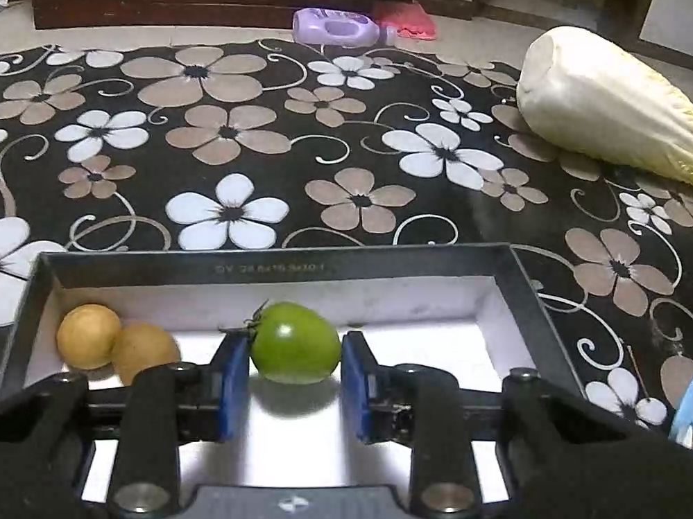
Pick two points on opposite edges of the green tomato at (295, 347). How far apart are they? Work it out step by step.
Physical size: about 2.6 cm
Opposite edges: (295, 303), (295, 384)
Apparent size = 384 - 303 = 81 px
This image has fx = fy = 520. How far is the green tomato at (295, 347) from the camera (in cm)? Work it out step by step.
Depth = focal length * physical size / apparent size = 520 * 2.6 / 81 = 16.7 cm
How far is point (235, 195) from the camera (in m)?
0.26
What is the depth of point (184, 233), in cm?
23.8
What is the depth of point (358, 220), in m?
0.26
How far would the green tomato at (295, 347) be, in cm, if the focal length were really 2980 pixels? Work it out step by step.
Depth = focal length * physical size / apparent size = 2980 * 2.6 / 81 = 95.7 cm
